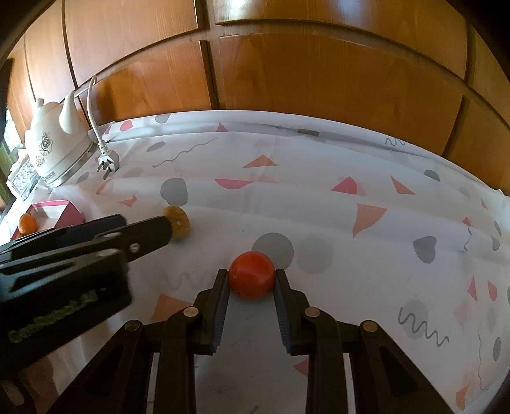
The width across the red tomato-like fruit located at (x=252, y=270) works out to 1.1 inches.
